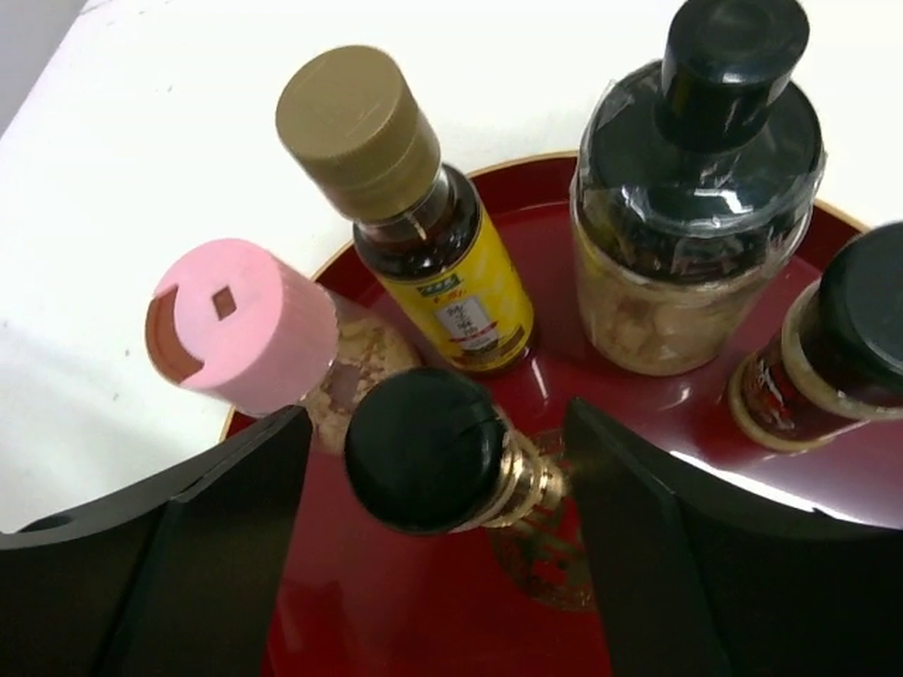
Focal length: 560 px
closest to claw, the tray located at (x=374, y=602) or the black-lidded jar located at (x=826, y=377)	the black-lidded jar
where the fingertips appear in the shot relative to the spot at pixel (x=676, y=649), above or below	above
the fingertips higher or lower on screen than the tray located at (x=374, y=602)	higher
